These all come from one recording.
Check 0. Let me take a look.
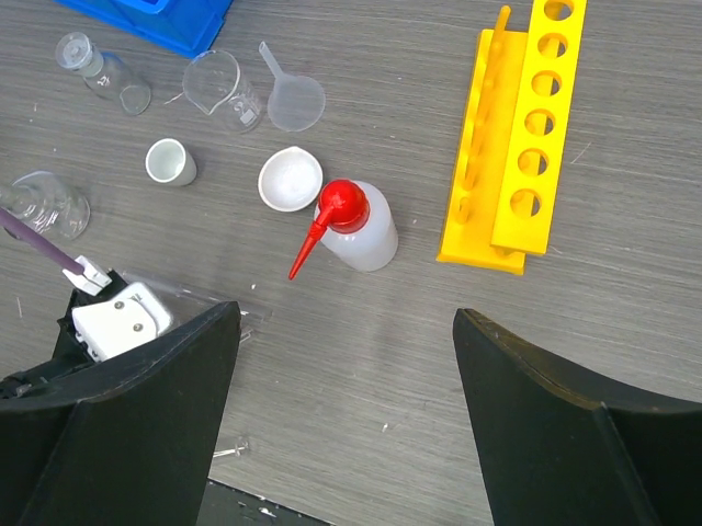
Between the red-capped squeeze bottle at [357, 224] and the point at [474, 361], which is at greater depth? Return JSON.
{"answer": "red-capped squeeze bottle at [357, 224]"}
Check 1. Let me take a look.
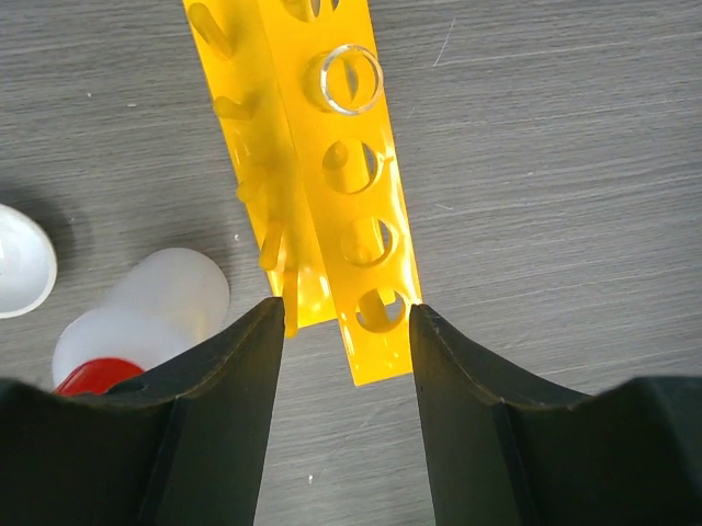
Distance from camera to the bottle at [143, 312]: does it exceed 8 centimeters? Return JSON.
{"answer": true}
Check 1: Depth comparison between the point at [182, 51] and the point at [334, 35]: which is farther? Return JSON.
{"answer": "point at [182, 51]"}
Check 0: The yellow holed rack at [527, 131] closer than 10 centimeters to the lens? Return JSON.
{"answer": false}
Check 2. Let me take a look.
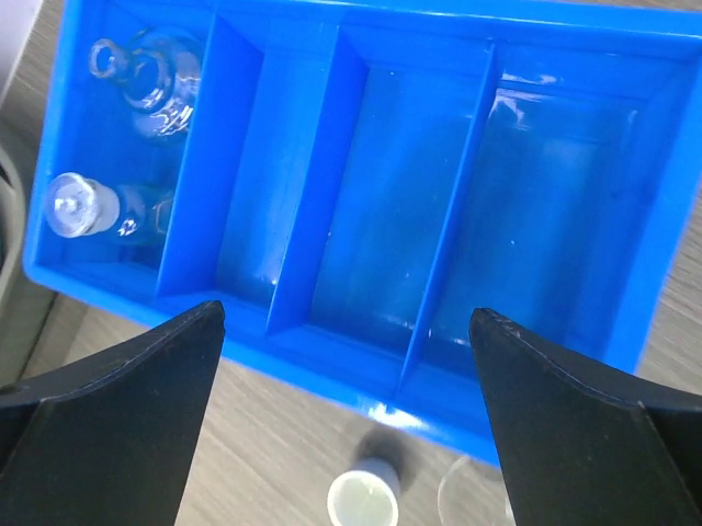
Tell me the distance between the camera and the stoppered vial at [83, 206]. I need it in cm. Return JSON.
{"answer_cm": 24.6}
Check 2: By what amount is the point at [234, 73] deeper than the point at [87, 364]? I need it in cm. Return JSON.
{"answer_cm": 19.3}
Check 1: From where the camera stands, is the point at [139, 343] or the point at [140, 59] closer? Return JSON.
{"answer": "point at [139, 343]"}
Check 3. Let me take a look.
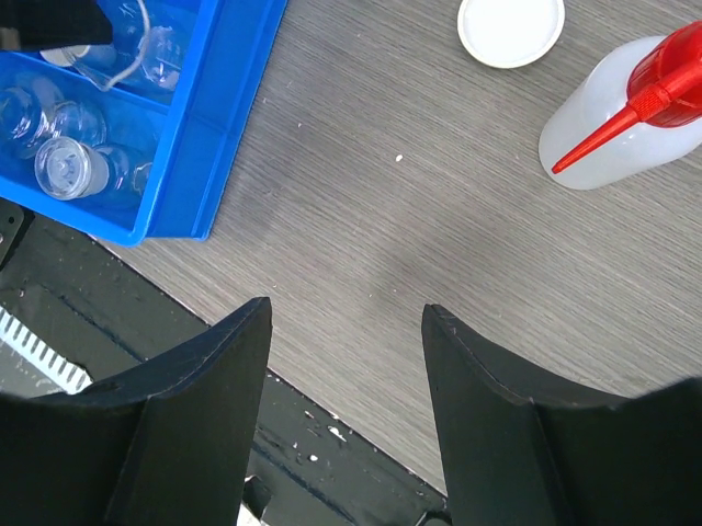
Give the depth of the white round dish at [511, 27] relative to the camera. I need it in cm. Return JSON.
{"answer_cm": 28.2}
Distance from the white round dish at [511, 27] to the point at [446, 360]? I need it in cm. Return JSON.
{"answer_cm": 26.2}
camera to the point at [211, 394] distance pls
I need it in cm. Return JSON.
{"answer_cm": 8.9}
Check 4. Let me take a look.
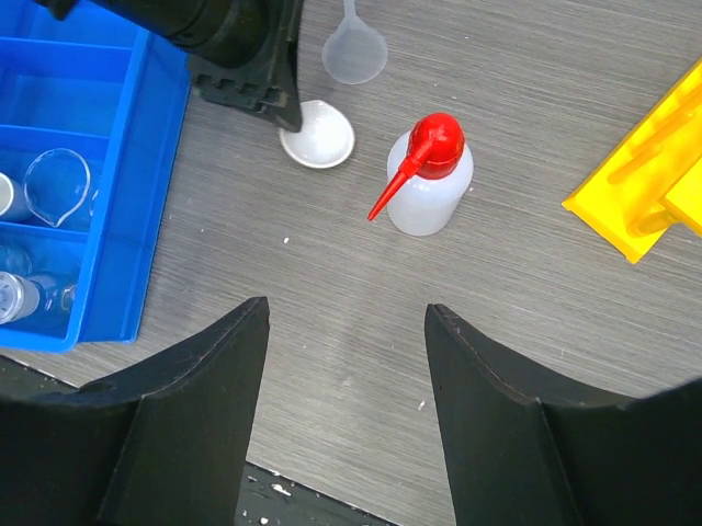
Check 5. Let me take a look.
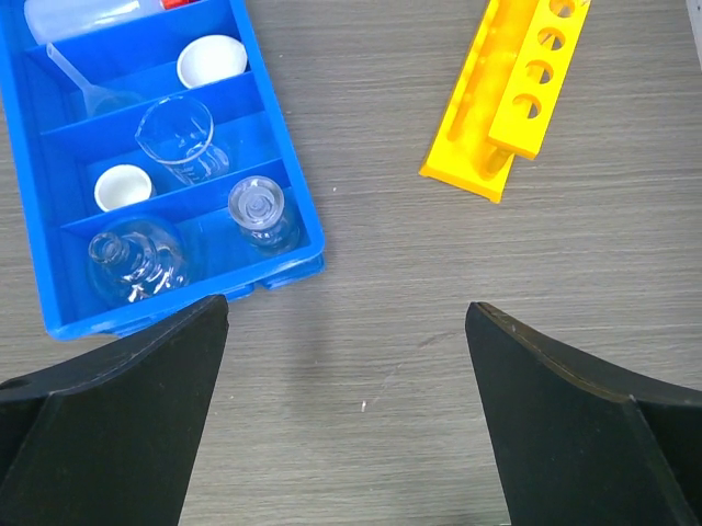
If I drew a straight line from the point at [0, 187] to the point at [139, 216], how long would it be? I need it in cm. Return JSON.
{"answer_cm": 17.5}
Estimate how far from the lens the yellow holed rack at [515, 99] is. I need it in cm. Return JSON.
{"answer_cm": 32.6}
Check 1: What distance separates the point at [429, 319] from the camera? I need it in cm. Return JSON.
{"answer_cm": 12.2}
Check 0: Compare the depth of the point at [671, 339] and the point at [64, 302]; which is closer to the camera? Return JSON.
{"answer": "point at [671, 339]"}
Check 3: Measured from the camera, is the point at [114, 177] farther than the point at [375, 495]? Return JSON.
{"answer": false}
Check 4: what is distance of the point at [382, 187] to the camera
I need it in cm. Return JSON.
{"answer_cm": 39.3}
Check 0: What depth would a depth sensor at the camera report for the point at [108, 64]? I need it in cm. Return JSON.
{"answer_cm": 43.1}
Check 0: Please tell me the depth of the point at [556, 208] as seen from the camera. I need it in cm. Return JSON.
{"answer_cm": 39.3}
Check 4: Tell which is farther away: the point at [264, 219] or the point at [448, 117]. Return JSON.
{"answer": "point at [264, 219]"}
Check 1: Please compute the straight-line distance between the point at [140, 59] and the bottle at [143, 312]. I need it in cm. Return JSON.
{"answer_cm": 14.3}
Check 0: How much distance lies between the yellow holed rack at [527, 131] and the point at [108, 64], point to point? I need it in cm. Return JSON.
{"answer_cm": 40.7}
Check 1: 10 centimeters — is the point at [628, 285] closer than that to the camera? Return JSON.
{"answer": false}
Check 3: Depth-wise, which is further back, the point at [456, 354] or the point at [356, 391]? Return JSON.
{"answer": "point at [356, 391]"}
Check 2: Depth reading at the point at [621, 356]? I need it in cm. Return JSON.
{"answer_cm": 17.2}
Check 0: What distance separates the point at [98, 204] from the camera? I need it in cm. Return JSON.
{"answer_cm": 48.1}
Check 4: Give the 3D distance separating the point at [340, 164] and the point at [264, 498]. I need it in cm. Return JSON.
{"answer_cm": 29.8}
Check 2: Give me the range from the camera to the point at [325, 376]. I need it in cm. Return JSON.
{"answer_cm": 21.6}
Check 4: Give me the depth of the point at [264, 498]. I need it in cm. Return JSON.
{"answer_cm": 35.7}
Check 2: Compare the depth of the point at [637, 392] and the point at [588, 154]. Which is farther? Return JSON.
{"answer": "point at [588, 154]"}
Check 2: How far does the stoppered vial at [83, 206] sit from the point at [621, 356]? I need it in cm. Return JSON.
{"answer_cm": 28.3}
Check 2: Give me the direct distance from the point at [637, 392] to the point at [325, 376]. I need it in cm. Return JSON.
{"answer_cm": 16.0}
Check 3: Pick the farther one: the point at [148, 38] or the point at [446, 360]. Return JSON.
{"answer": "point at [148, 38]"}
